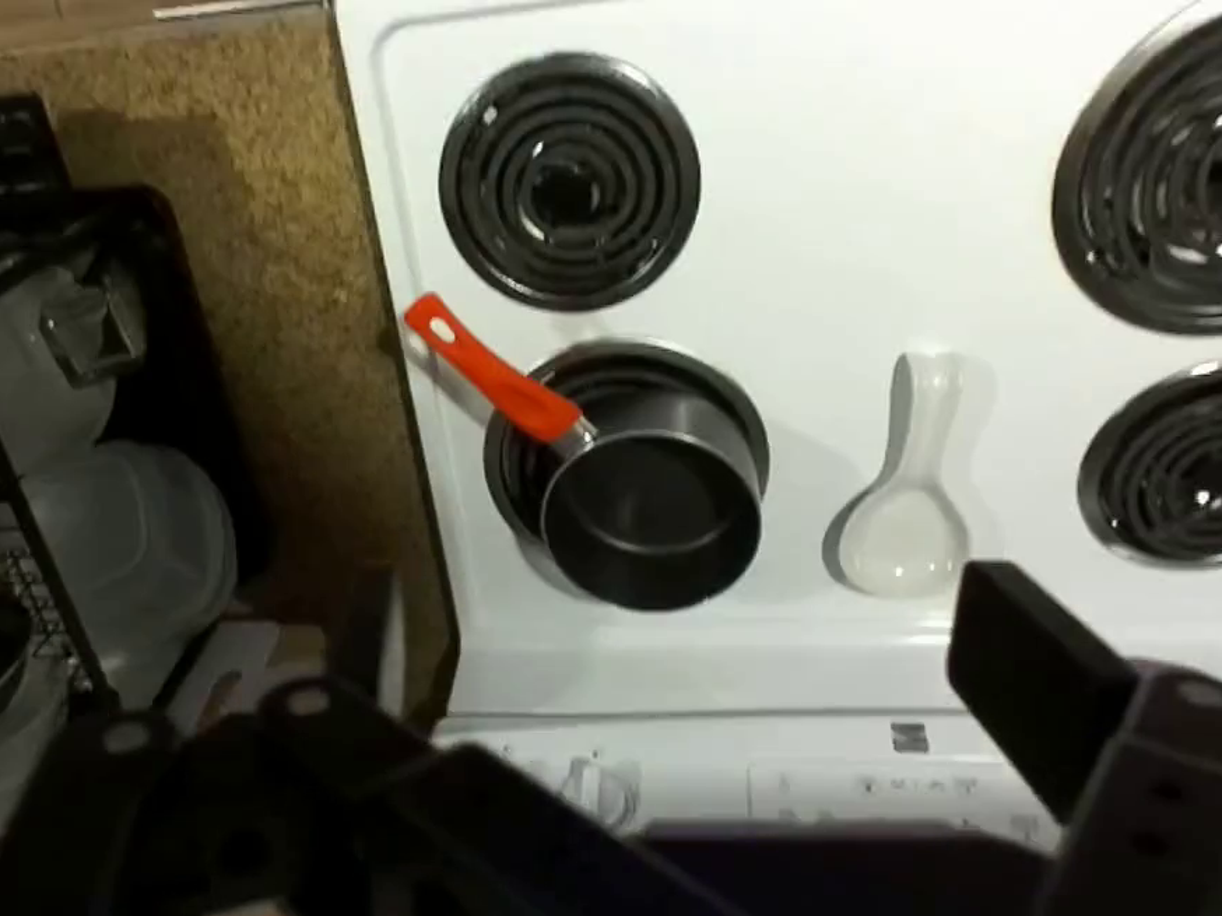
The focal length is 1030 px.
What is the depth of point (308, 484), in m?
1.025
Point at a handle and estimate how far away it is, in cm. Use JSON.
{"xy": [534, 407], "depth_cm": 79.1}
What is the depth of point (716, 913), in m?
0.075
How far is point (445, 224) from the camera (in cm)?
85.8
